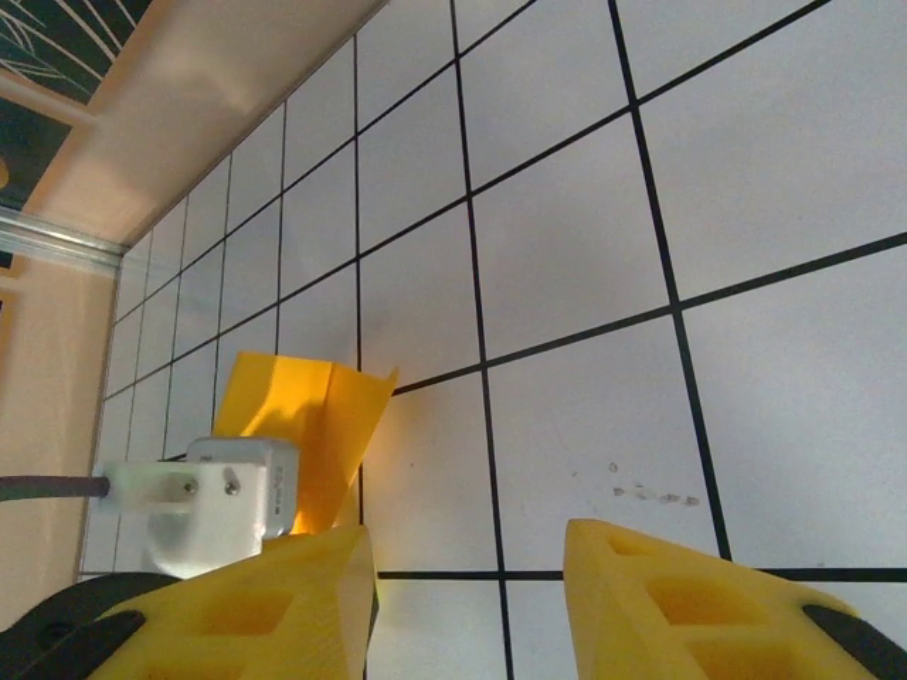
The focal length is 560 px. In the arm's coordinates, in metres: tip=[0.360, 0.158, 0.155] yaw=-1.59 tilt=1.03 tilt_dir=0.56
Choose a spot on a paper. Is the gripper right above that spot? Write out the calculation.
Paper: at (305, 411)
Going straight down, the gripper lands at: (741, 543)
Gap right in the image ≈ -0.214 m
Gap up in the image ≈ 0.075 m
Image right, in the arm's axes = (cos(yaw), sin(yaw)) = (cos(-1.59), sin(-1.59)) = (-0.019, -1.000)
Image up, in the arm's axes = (-sin(yaw), cos(yaw)) = (1.000, -0.019)
Move = gap right · image right + gap up · image up = -0.214 · (-0.019, -1.000) + 0.075 · (1.000, -0.019) = (0.079, 0.213) m
Goal = tip + move = (0.360, 0.158) + (0.079, 0.213) = (0.439, 0.371) m
Distance to move = √(0.079² + 0.213²) = 0.227 m
Lined up (within 0.02 m)? 0.227 ≥ 0.02, so no
